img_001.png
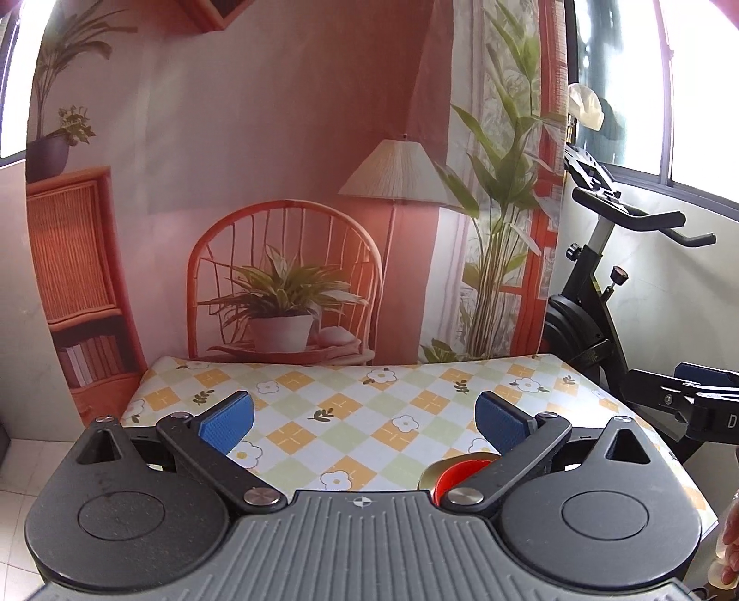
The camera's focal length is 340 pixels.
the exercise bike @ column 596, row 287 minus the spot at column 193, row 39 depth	43 cm
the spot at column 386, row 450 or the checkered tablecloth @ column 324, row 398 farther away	the checkered tablecloth @ column 324, row 398
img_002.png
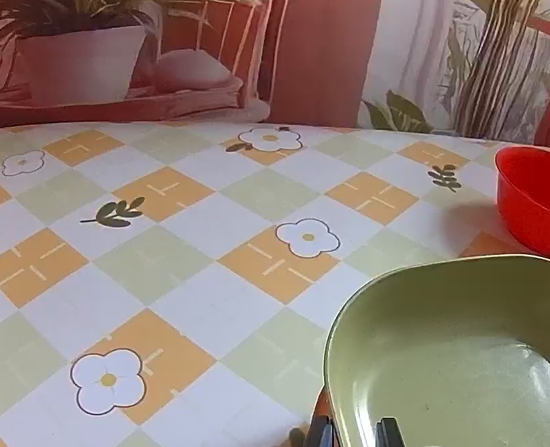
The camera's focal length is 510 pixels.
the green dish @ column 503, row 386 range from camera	18 cm
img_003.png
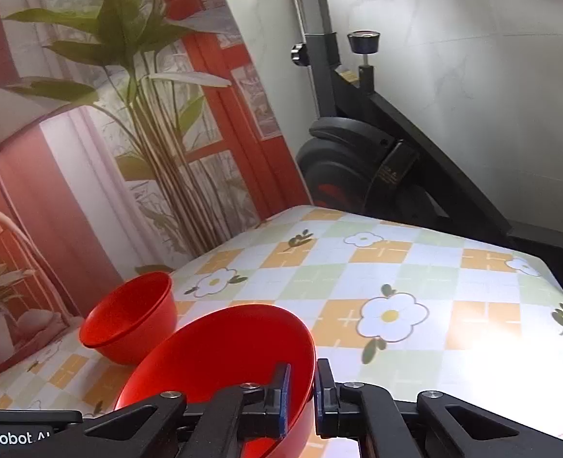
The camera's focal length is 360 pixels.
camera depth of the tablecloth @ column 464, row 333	22 cm
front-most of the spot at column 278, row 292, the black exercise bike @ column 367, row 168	the spot at column 278, row 292
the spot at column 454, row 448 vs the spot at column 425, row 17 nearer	the spot at column 454, row 448
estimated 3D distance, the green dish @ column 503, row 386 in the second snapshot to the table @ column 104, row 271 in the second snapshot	23 cm
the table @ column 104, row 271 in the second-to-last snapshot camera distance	30 cm
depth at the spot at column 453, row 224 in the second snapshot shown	37 cm
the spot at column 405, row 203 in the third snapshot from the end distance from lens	68 cm
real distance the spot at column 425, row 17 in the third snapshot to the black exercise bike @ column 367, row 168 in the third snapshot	41 cm
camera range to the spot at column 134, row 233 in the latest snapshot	62 cm
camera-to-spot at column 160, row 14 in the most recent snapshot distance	54 cm
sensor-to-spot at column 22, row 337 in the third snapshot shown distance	56 cm
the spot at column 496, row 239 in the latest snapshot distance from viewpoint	49 cm
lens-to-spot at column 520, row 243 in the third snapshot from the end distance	81 cm
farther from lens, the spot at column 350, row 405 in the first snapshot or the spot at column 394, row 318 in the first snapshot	the spot at column 394, row 318 in the first snapshot
